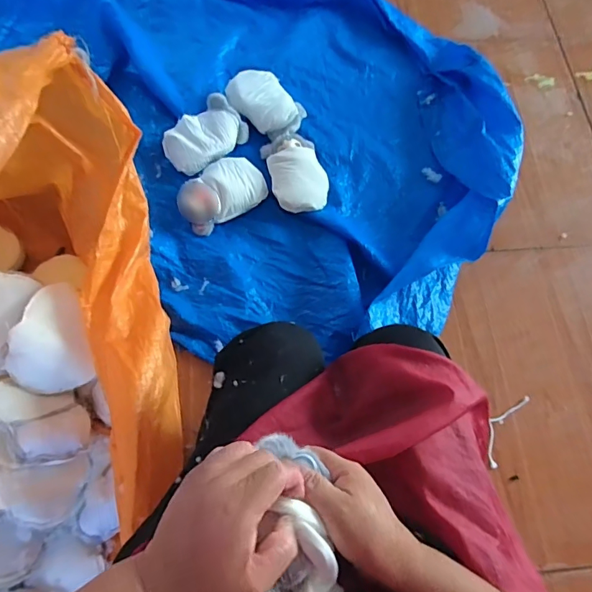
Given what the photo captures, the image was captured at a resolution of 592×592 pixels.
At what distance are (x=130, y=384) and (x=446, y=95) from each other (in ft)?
3.017

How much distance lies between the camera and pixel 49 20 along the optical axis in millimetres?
1118

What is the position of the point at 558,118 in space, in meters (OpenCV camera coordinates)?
(0.627, -0.424, 1.070)

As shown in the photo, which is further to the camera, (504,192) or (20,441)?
(504,192)

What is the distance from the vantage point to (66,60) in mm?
660

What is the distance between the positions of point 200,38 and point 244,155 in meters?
0.357

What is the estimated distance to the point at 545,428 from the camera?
0.839 metres

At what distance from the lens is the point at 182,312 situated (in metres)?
0.869

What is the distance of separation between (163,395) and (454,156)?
769 millimetres

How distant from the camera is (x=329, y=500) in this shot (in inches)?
13.74

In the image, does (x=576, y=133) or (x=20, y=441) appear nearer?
(x=20, y=441)

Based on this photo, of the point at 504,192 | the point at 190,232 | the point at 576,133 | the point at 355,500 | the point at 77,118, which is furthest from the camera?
the point at 576,133

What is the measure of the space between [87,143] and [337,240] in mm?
486

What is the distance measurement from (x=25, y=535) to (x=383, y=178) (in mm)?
904

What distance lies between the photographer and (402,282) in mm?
807

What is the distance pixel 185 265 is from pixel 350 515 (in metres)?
0.665

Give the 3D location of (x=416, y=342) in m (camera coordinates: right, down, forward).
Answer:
(0.145, 0.057, 0.542)

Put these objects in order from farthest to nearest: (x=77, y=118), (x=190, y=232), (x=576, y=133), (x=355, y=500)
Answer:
(x=576, y=133), (x=190, y=232), (x=77, y=118), (x=355, y=500)

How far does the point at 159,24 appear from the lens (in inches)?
42.83

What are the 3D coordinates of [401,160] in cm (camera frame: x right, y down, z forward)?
(23.7, -30.5, 100.8)

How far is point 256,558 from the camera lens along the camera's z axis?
30.0cm

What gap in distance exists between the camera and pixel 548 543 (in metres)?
0.775

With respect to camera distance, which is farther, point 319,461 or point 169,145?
point 169,145
